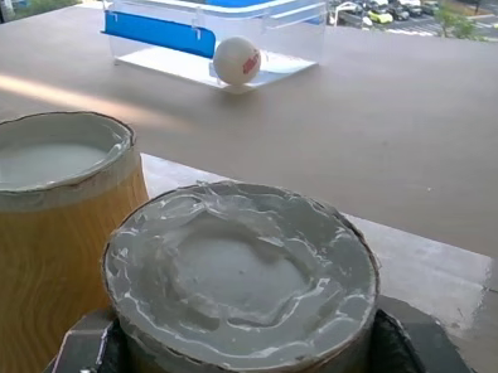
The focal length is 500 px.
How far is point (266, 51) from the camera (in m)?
0.40
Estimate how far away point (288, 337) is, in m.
0.07
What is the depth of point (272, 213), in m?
0.10
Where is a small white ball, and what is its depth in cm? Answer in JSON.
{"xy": [236, 58], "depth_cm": 39.1}
